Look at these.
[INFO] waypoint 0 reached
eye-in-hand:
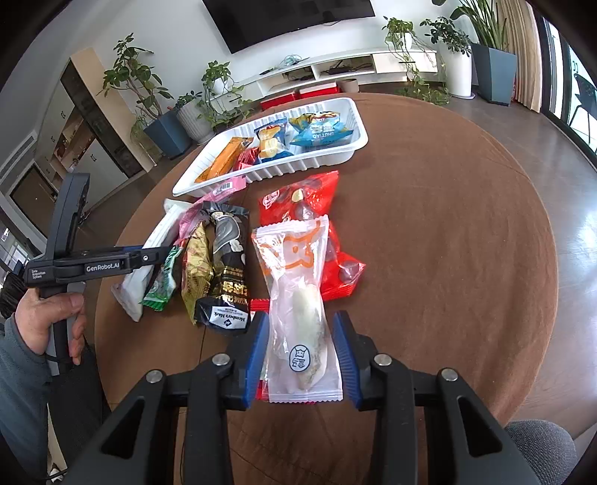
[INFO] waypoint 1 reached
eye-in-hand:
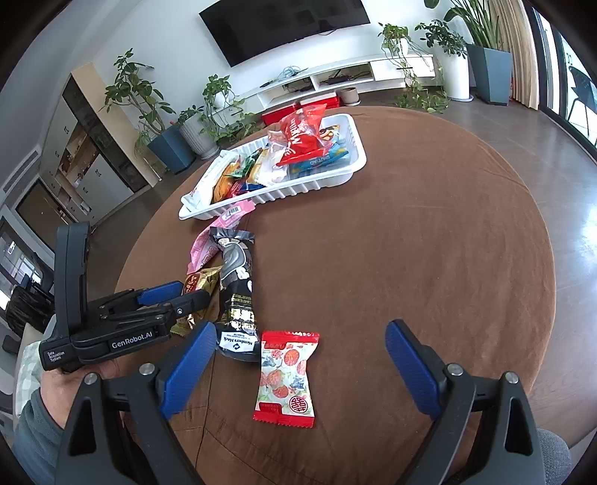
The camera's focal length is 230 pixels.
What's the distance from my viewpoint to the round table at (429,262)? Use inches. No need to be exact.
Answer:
Roughly 6 inches
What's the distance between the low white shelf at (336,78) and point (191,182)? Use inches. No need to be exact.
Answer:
Roughly 66 inches
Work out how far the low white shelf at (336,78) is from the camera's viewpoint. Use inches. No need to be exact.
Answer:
Roughly 56 inches
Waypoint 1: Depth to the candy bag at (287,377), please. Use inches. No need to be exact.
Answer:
Roughly 5 inches
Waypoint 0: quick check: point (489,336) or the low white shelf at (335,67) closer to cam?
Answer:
Point (489,336)
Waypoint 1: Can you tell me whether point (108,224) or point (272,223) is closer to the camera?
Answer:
Point (272,223)
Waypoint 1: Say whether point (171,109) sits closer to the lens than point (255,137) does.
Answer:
No
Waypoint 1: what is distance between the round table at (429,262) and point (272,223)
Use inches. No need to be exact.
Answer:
Roughly 7 inches
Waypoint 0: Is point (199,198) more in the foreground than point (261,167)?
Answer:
No
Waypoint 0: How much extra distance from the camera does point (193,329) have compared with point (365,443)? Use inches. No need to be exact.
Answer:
Roughly 3 inches
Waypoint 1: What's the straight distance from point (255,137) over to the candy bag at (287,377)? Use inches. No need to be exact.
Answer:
Roughly 20 inches
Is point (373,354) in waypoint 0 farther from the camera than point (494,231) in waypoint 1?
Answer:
No
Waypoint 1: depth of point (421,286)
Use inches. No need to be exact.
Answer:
Roughly 6 inches
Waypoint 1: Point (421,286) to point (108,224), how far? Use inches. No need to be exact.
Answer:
Roughly 158 inches
